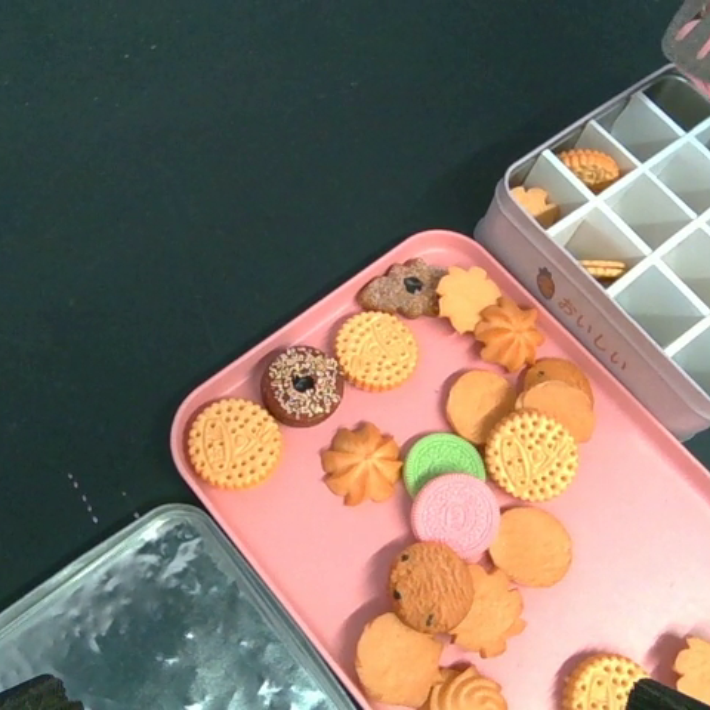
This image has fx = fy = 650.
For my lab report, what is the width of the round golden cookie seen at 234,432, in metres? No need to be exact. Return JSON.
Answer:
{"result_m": 0.05}
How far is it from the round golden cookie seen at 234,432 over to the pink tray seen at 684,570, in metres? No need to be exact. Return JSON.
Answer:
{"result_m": 0.25}
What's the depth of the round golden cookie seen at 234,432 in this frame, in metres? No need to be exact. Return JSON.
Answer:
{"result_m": 0.33}
